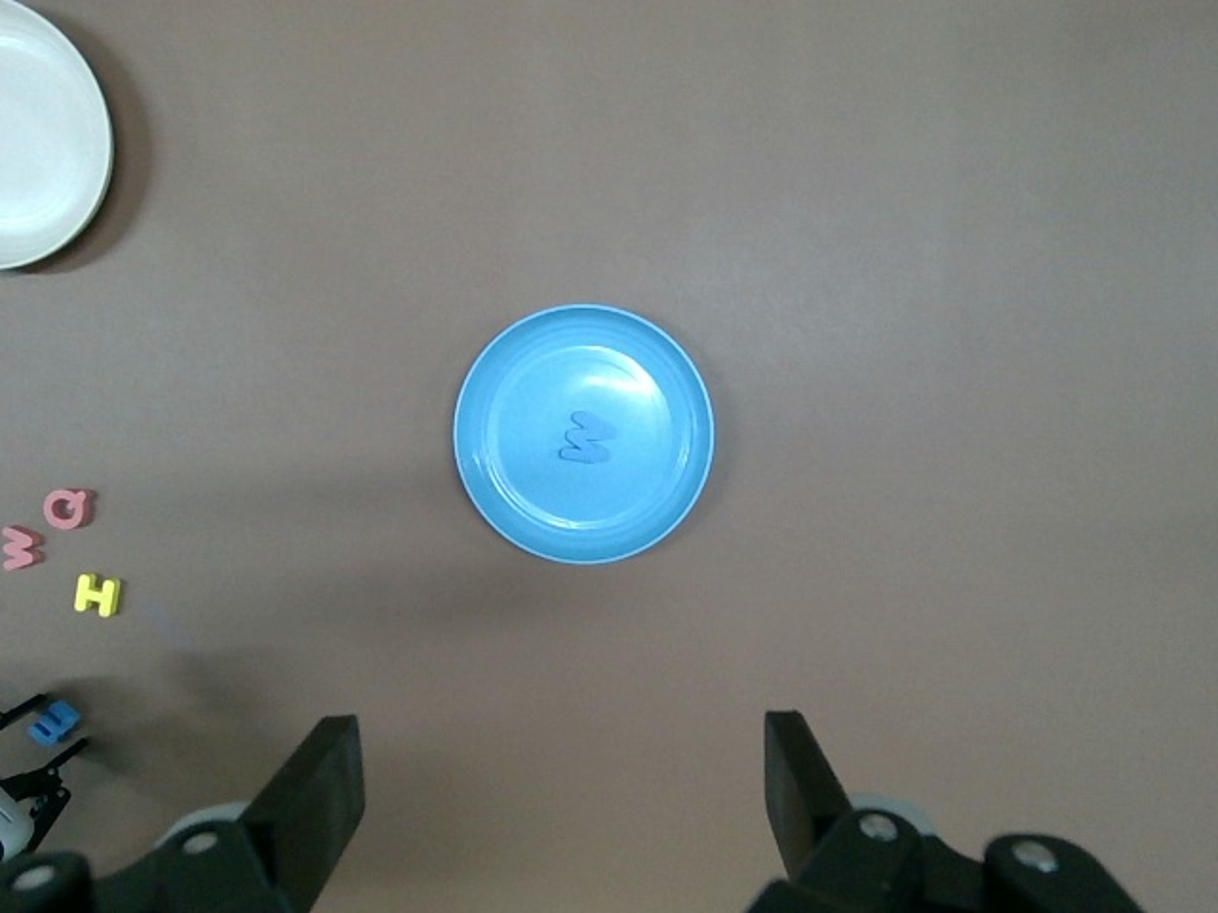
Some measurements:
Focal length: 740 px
### For my lab report, what is the width of the blue plate seen at <501, 485>? [inches]
7.9 in

### What distance separates the cream plate seen at <40, 134> from the camera? [inches]
22.0 in

